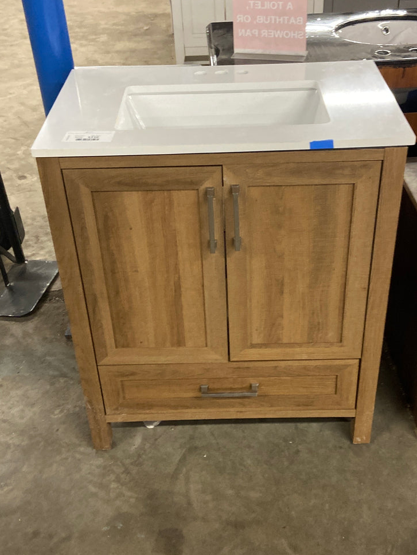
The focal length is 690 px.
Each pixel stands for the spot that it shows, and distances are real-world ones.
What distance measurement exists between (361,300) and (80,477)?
93 centimetres

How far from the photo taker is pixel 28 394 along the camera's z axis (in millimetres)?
2234

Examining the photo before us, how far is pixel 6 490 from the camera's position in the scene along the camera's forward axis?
1.91m

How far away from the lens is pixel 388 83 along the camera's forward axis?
7.22ft

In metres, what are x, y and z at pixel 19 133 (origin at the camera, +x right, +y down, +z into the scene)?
(-1.10, -0.84, 4.04)

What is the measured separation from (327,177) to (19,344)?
139cm

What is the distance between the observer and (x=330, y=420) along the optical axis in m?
2.06

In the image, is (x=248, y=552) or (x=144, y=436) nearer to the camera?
(x=248, y=552)

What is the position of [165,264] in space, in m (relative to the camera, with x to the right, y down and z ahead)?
(-0.10, -0.03, 1.68)

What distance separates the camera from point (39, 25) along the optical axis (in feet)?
6.53

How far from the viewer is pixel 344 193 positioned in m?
1.56

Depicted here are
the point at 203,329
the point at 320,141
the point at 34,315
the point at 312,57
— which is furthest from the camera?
the point at 34,315

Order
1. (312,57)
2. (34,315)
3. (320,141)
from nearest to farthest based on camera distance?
(320,141)
(312,57)
(34,315)

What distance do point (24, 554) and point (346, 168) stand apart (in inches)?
48.8

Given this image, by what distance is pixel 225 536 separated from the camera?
1744 mm

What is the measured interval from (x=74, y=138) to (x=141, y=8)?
4.94 m

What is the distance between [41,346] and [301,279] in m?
1.14

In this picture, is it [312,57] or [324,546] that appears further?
[312,57]

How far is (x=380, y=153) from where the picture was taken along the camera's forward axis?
150cm

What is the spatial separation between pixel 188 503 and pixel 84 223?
808 millimetres

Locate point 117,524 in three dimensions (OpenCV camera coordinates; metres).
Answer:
(-0.24, 0.65, 1.79)

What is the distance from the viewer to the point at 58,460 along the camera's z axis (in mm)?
1989

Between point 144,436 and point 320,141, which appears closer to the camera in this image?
point 320,141
